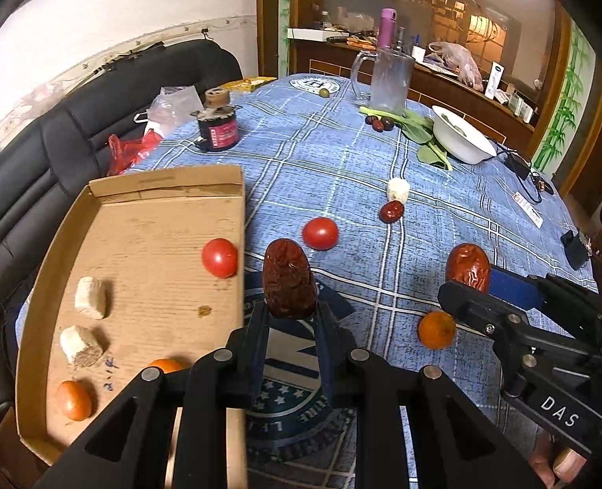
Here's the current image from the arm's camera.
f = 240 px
- Let me check the distance from pixel column 377, row 346 to pixel column 301, row 47. (in cm) A rough figure will do. Return JSON.
- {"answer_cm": 133}
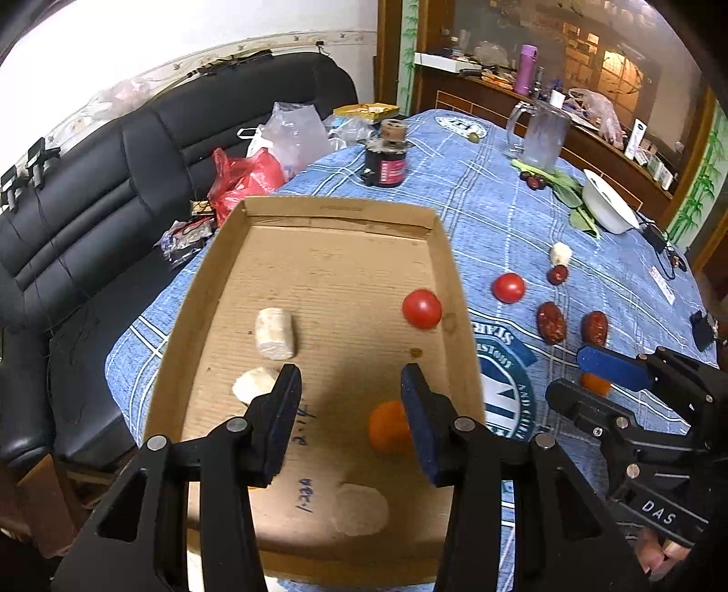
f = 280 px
- Let me check the distance from pixel column 527, row 221 to pixel column 390, row 90. (in cm) A rough figure will do. Return JSON.
- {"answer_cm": 137}
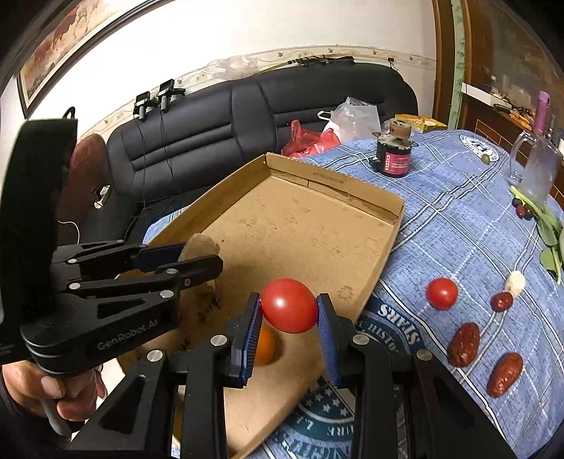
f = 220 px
- Let me check the distance from pixel column 438, row 93 to pixel column 136, row 224. (in cm) A rough figure will do. Return JSON.
- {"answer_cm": 193}
